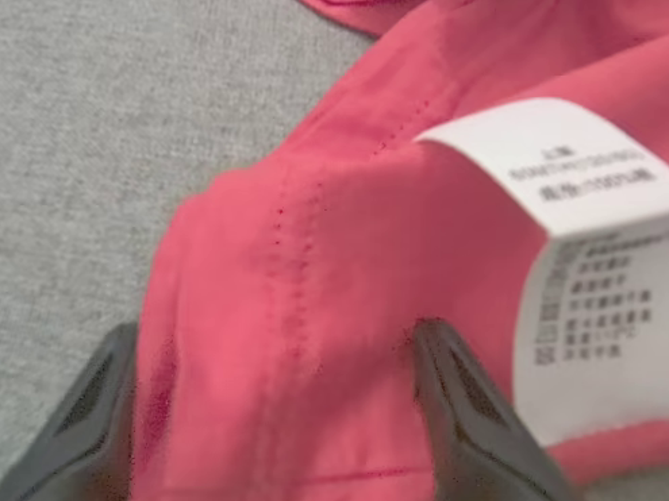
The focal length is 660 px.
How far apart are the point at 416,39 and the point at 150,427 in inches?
3.74

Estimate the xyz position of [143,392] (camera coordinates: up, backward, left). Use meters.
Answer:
(-0.020, -0.089, 0.026)

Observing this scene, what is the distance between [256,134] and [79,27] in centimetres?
4.9

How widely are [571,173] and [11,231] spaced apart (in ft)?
0.28

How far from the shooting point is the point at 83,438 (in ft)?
0.25

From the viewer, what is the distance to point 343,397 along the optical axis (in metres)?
0.10

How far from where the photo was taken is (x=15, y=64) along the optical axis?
0.13 m

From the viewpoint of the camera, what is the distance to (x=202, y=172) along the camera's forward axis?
4.80 inches

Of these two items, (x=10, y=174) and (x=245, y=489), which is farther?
(x=10, y=174)

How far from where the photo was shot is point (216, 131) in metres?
0.13

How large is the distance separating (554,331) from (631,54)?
2.51 inches

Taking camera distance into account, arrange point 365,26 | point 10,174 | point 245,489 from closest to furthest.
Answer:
point 245,489
point 10,174
point 365,26

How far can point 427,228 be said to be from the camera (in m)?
0.10

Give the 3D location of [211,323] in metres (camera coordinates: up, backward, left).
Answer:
(-0.010, -0.091, 0.017)

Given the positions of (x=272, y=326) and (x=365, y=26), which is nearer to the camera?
(x=272, y=326)

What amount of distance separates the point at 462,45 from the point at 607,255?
2.68 inches

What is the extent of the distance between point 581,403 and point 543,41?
8.6 cm

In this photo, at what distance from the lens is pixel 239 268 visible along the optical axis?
9.4 cm

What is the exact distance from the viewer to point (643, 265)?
0.09 metres

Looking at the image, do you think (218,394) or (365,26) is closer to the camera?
(218,394)

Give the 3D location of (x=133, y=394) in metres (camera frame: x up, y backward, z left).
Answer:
(-0.020, -0.088, 0.027)

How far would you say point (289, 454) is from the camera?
88 mm

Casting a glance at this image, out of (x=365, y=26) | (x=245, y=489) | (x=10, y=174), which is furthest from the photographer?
(x=365, y=26)
